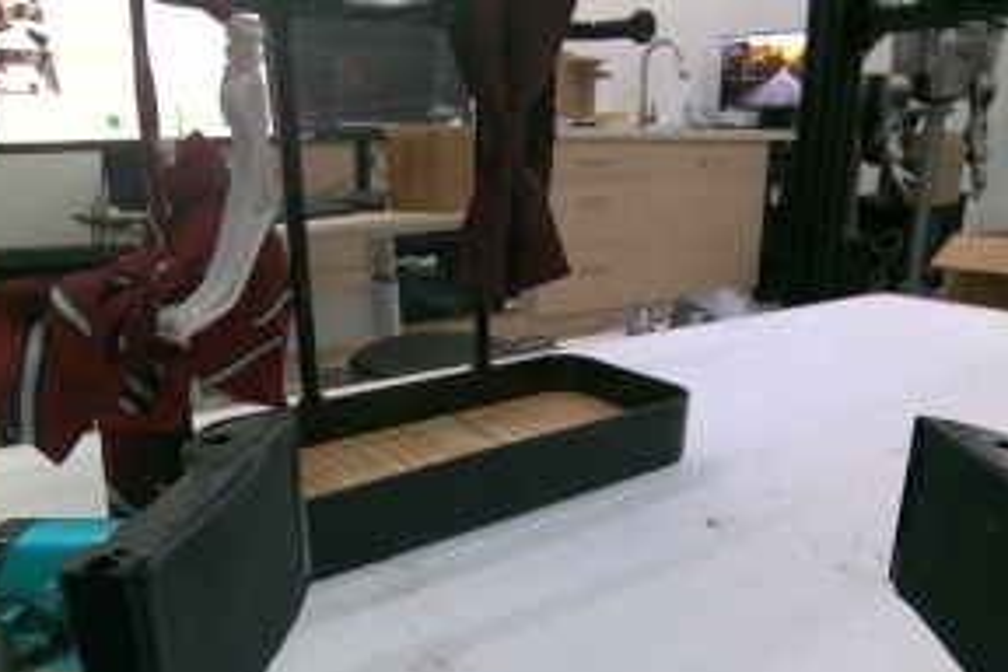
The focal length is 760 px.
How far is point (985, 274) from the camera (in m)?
2.046
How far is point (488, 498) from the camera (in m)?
0.285
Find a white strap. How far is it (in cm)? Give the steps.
Location: (250, 215)
Edges: (202, 328), (262, 65)
Size in pixels = √((262 − 202)² + (328 − 65)²) = 270 px
Physical size ≈ 9.3 cm
Depth = focal length × physical size ÷ size in pixels = 760 × 9.3 ÷ 270 = 26.2 cm
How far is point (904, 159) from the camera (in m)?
3.505
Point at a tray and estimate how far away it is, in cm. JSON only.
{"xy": [428, 432], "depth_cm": 35.8}
